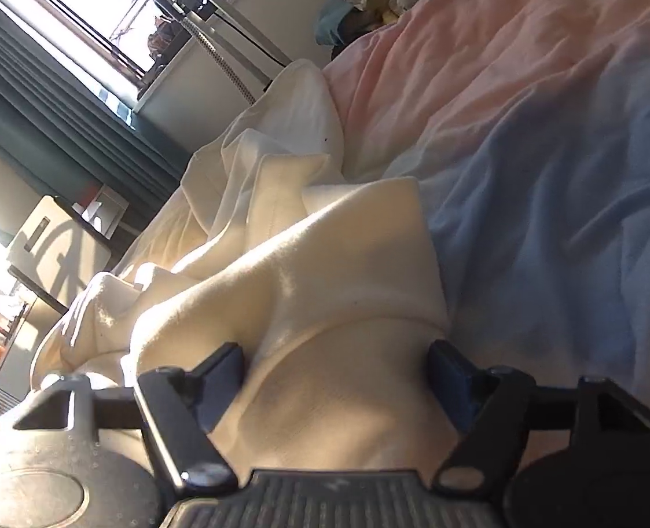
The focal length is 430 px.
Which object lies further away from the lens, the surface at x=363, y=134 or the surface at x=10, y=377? the surface at x=10, y=377
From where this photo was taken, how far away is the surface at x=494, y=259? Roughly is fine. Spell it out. nineteen centimetres
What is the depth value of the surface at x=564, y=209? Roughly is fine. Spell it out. eighteen centimetres
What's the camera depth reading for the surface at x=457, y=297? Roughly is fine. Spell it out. nineteen centimetres
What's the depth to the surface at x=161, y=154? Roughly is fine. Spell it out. one hundred sixty-eight centimetres
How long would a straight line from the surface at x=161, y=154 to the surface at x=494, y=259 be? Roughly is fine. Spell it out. one hundred seventy-three centimetres
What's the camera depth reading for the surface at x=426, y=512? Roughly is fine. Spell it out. five centimetres
